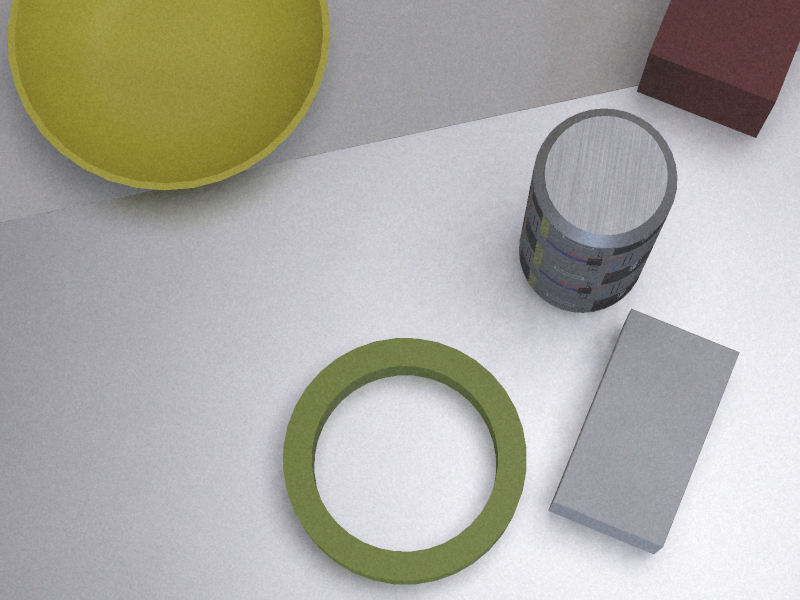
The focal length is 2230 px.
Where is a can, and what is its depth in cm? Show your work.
Position in the image: (595, 208)
Edges: (531, 181), (656, 239)
Apparent size = √((656 - 531)² + (239 - 181)²) = 138 px
Real size ≈ 5.3 cm
Depth = focal length · real size / apparent size = 2230 · 5.3 / 138 = 85.6 cm
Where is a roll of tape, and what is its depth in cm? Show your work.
Position in the image: (365, 372)
Edges: (405, 338), (405, 583)
Apparent size = 583 - 338 = 245 px
Real size ≈ 10.0 cm
Depth = focal length · real size / apparent size = 2230 · 10.0 / 245 = 91.0 cm
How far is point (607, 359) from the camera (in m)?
0.938
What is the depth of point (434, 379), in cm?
93.5
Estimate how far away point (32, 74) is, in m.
0.938
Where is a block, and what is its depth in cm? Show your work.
Position in the image: (644, 432)
Edges: (603, 533), (685, 330)
Apparent size = √((685 - 603)² + (533 - 330)²) = 219 px
Real size ≈ 8.9 cm
Depth = focal length · real size / apparent size = 2230 · 8.9 / 219 = 90.6 cm
